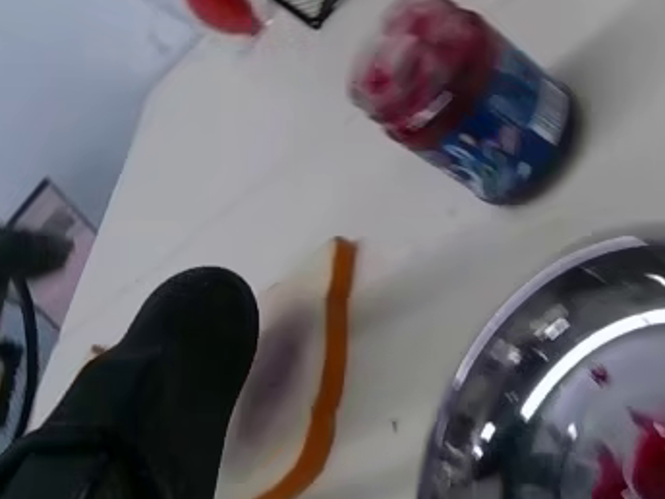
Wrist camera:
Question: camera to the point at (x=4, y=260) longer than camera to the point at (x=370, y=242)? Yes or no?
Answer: no

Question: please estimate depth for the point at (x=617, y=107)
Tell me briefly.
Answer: About 0.294 m from the camera.

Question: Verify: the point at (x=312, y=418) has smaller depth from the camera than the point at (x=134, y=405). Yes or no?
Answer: no

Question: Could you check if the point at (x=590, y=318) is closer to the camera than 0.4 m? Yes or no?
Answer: yes

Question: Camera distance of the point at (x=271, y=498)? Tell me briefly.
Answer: Roughly 0.366 m from the viewpoint.

